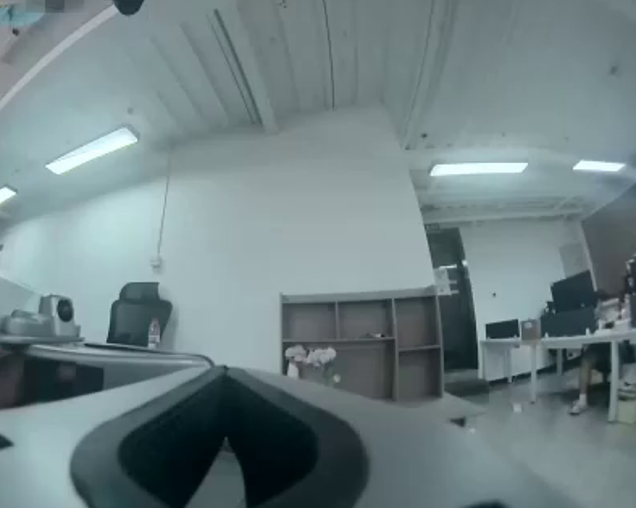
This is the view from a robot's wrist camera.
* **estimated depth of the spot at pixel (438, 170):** 2347 mm
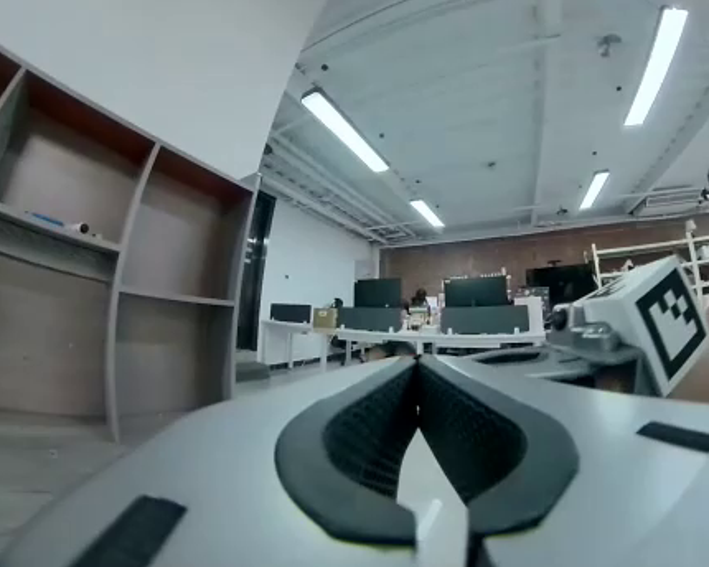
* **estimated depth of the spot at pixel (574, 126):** 1656 mm
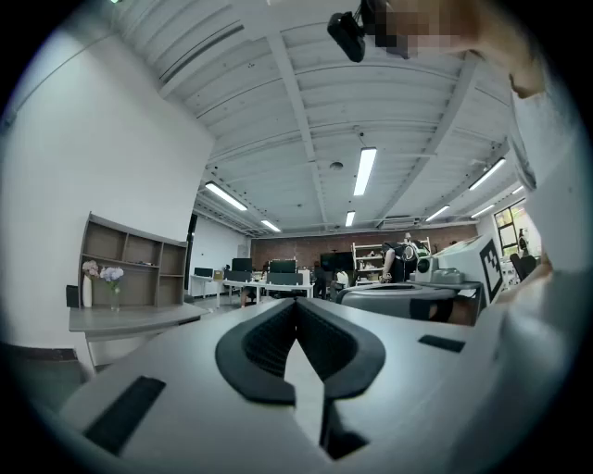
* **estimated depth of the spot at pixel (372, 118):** 1369 mm
